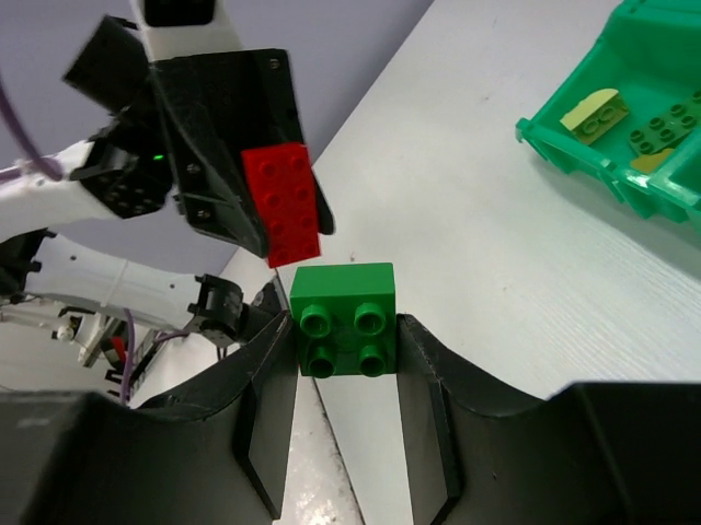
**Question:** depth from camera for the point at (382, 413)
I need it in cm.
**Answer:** About 46.8 cm.

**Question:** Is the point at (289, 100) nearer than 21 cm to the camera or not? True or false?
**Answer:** False.

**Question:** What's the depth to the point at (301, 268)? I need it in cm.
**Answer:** About 14.4 cm.

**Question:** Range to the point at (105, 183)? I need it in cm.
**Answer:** About 35.6 cm.

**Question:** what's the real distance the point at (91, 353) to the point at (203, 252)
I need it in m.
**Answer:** About 0.847 m.

